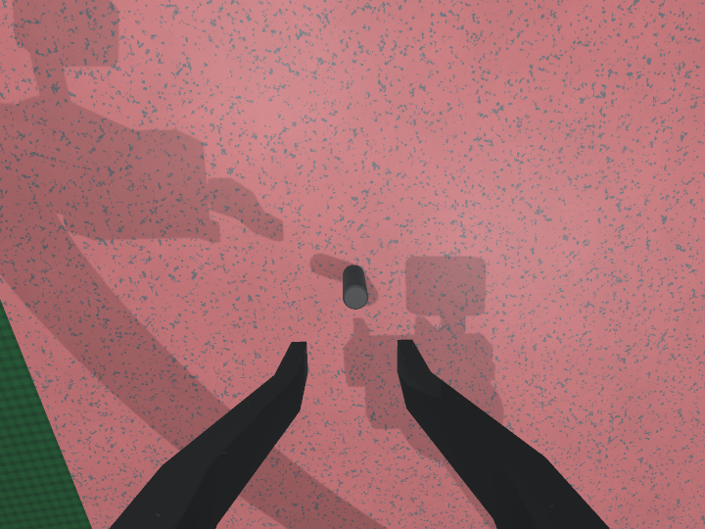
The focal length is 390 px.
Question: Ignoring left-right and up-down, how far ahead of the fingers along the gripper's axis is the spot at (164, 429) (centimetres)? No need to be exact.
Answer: approximately 15 centimetres

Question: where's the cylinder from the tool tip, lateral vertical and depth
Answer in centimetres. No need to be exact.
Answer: 0 centimetres to the right; 0 centimetres up; 9 centimetres forward

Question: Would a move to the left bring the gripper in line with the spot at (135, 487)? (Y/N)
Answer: Y

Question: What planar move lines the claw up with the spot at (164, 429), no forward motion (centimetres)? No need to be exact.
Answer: 16 centimetres to the left; 14 centimetres down

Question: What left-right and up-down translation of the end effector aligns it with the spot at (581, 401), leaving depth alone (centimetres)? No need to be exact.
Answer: 19 centimetres to the right; 11 centimetres down

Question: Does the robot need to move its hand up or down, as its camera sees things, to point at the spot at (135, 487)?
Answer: down

